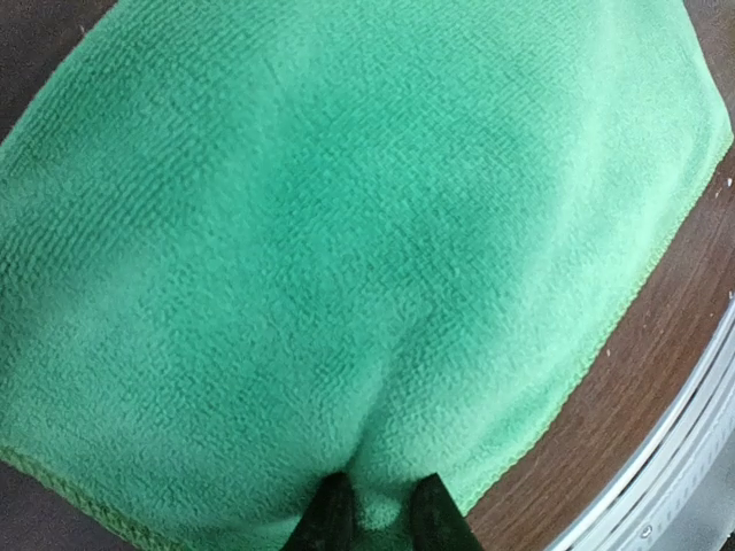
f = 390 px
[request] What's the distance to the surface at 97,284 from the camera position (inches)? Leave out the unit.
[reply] 2.5
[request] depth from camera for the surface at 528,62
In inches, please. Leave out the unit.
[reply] 3.2
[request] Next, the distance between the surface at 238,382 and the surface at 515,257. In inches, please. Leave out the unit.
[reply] 2.7
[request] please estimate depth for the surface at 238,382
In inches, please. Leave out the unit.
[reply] 3.0
